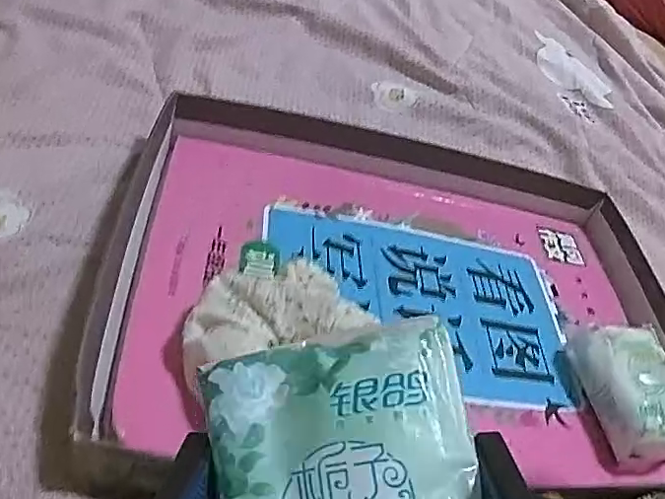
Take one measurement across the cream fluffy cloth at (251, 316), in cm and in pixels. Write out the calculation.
Real size ≈ 6.7 cm
Edges: (182, 342), (336, 285)
Size in the image = sqrt((336 - 182)^2 + (342 - 285)^2) = 164 px
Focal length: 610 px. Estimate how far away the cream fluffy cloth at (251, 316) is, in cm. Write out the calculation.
Distance from the camera = focal length * real size / size in the image = 610 * 6.7 / 164 = 24.9 cm
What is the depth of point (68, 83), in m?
0.332
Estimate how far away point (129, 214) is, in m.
0.261
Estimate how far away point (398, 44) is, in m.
0.499
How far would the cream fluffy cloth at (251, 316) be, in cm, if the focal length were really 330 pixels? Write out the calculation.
Distance from the camera = focal length * real size / size in the image = 330 * 6.7 / 164 = 13.5 cm
